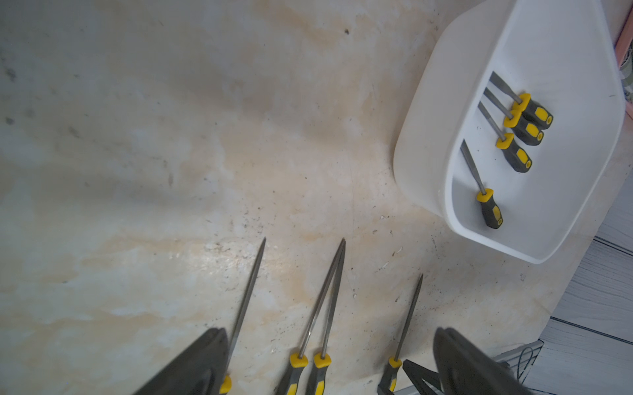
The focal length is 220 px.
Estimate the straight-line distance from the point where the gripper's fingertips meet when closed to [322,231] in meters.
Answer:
0.092

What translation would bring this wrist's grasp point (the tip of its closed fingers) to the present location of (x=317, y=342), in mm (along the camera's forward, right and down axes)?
(123, -4, 76)

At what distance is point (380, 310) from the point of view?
0.809 ft

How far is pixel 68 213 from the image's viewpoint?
4.39 inches

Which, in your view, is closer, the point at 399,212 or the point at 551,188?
the point at 399,212

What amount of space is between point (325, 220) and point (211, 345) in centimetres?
11.3

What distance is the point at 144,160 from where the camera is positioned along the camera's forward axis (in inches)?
4.65

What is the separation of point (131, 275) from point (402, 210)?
21.2 cm

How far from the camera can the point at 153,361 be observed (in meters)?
0.153

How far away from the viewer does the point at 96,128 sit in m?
0.107

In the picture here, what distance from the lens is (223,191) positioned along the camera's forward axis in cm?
14.0

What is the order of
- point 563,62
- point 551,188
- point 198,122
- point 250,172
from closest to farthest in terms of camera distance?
point 198,122, point 250,172, point 563,62, point 551,188

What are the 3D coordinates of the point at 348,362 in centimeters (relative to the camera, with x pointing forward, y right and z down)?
(25.0, 3.1, 16.6)

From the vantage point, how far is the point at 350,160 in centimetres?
17.3

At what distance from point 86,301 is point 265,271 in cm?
10.2

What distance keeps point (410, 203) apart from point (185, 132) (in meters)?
0.191

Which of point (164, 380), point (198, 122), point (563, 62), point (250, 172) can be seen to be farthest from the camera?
point (563, 62)

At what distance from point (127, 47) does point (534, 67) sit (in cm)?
30.7

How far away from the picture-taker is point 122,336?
14.0 cm

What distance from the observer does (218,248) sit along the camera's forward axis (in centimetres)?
14.9

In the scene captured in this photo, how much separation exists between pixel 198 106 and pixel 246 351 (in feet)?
0.579

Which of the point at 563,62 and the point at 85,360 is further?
the point at 563,62

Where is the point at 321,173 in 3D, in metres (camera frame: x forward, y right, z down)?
(0.165, 0.000, -0.022)

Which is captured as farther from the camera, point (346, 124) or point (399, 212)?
point (399, 212)

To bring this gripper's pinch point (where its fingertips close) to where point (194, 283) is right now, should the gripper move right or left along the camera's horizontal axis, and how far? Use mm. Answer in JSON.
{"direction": "left", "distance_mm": 86}

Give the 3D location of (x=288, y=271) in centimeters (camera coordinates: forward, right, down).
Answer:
(17.8, -2.7, 5.0)

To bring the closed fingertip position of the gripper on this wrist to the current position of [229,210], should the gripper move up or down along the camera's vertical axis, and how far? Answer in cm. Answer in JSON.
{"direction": "up", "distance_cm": 4.7}
